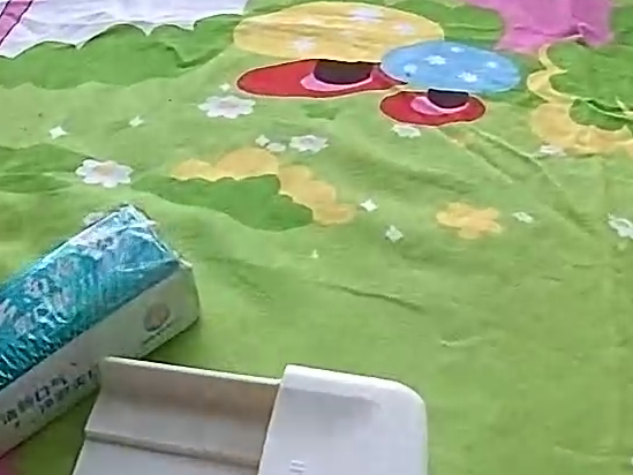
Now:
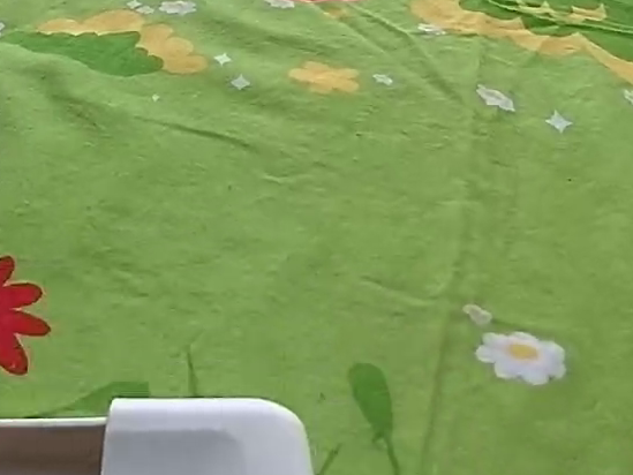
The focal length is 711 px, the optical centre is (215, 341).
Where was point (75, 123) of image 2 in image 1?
[241, 290]
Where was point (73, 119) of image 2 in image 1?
[237, 284]
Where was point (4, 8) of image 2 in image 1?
[126, 147]
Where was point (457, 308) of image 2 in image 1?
[625, 460]
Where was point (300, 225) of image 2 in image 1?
[481, 391]
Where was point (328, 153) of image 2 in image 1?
[490, 309]
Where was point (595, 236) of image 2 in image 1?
out of view
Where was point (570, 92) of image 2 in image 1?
out of view
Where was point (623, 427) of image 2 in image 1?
out of view
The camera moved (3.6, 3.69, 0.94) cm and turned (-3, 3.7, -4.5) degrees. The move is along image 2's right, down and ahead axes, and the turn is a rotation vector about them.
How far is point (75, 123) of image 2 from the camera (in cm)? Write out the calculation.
Match in image 1: (241, 290)
Lens distortion: too large to triangulate
Estimated depth ≈ 19.4 cm
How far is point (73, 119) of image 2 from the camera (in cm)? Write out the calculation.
Match in image 1: (237, 284)
Lens distortion: too large to triangulate
Estimated depth ≈ 19.6 cm
